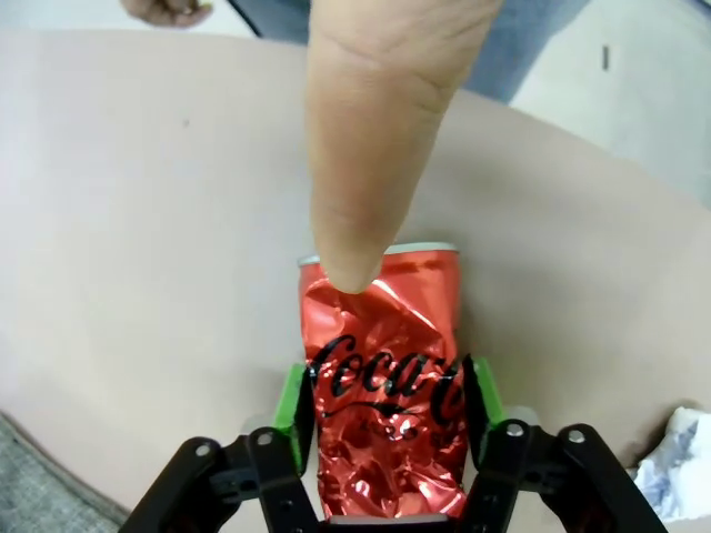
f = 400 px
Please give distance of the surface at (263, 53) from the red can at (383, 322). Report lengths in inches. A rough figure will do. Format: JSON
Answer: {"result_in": 5}
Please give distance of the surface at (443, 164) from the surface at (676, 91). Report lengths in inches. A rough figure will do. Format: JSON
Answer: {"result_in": 51}
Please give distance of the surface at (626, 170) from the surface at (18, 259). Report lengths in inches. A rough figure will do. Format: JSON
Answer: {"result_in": 13}
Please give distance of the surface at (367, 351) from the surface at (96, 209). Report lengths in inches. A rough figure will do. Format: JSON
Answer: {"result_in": 6}
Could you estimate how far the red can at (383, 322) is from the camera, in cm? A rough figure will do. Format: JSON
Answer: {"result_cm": 11}
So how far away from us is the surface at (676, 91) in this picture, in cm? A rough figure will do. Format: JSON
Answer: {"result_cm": 86}
